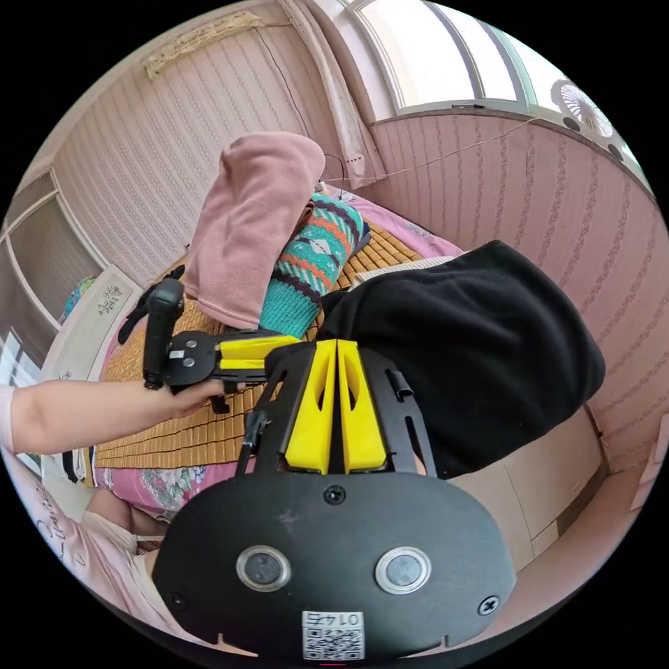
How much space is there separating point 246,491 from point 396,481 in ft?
0.141

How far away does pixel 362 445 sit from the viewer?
61 mm

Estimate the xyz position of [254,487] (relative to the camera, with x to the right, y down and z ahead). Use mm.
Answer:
(-23, 43, 42)

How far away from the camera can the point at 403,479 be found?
4.5 centimetres

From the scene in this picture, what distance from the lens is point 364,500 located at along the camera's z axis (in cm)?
4.0

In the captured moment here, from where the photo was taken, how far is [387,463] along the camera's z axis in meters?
0.057

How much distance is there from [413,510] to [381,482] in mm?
12

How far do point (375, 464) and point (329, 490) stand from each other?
1.9 cm

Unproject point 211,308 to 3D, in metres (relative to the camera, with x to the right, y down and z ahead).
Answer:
(-0.246, -0.054, 0.346)

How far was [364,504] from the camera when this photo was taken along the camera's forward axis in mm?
39

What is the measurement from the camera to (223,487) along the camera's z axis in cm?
4.1

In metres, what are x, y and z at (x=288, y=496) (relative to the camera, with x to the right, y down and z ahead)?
(-0.013, 0.044, 0.041)

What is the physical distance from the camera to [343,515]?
0.122ft

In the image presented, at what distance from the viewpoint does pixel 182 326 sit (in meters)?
0.640

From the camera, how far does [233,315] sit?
1.138 ft
